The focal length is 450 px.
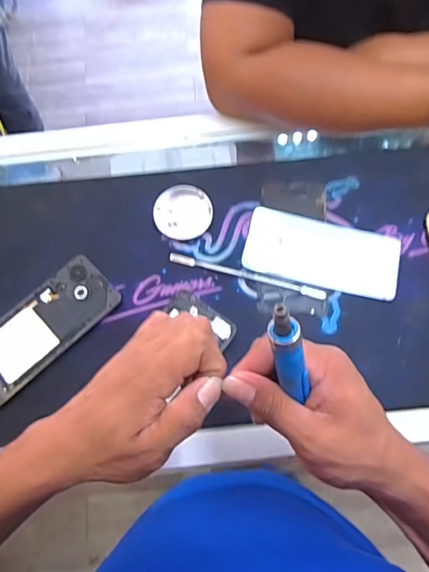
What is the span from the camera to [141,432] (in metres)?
0.276

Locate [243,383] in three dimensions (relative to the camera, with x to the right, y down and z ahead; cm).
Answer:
(1.9, 6.3, 29.0)

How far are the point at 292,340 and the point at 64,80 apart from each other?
6.778 ft

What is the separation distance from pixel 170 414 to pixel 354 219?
32.8 centimetres

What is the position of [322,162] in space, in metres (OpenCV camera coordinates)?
(0.127, -0.146, 0.529)

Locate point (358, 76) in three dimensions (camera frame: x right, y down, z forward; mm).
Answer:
(154, -224, 480)

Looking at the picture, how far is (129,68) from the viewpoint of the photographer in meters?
1.986

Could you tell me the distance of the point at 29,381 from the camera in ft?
1.431

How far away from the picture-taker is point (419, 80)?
0.476m

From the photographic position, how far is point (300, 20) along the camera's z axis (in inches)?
21.94

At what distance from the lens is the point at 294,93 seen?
0.492 m

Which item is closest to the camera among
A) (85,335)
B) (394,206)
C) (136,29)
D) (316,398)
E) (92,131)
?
(316,398)

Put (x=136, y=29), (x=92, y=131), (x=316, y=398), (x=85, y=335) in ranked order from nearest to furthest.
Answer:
(x=316, y=398)
(x=85, y=335)
(x=92, y=131)
(x=136, y=29)

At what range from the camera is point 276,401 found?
0.932 ft

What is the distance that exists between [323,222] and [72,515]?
3.943ft

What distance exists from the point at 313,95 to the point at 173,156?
0.306 metres

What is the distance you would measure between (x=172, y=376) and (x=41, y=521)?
1246 millimetres

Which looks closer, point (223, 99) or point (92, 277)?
point (92, 277)

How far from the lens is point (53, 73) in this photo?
1975 millimetres

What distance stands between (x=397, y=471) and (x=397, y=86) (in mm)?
392

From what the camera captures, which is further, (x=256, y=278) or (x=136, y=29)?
(x=136, y=29)

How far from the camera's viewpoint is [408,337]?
44.5cm

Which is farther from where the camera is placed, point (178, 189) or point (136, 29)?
point (136, 29)
